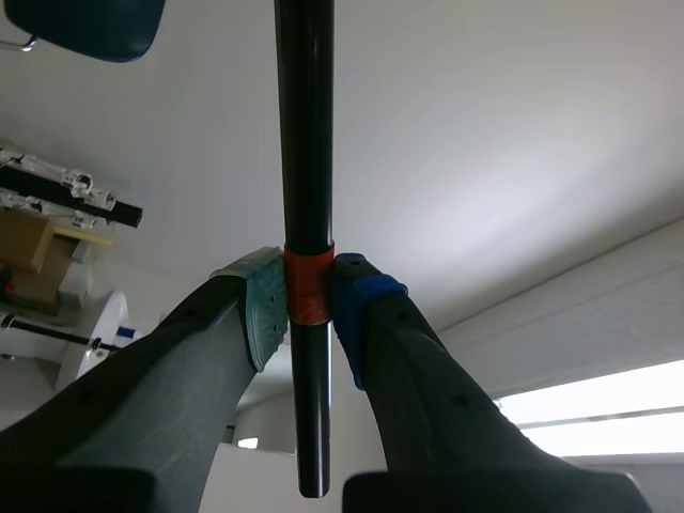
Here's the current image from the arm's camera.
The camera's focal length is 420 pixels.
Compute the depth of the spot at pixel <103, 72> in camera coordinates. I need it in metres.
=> 1.22 m
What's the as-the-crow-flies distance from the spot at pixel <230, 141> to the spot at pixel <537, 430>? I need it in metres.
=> 1.63 m
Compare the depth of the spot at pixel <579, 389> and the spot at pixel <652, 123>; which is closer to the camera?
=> the spot at pixel <652, 123>
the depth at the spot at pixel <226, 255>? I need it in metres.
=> 2.13 m
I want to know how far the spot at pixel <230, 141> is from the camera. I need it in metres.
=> 1.41 m
